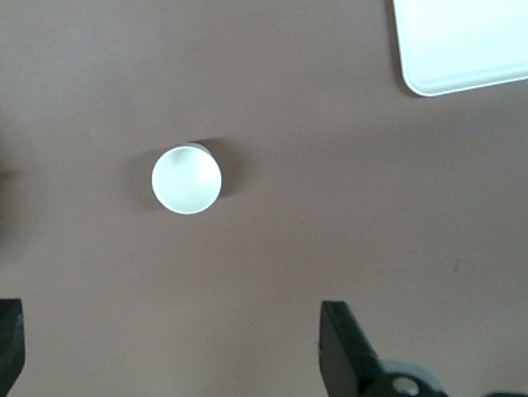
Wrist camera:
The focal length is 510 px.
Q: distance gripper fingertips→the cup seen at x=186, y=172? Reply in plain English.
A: roughly 41.4cm
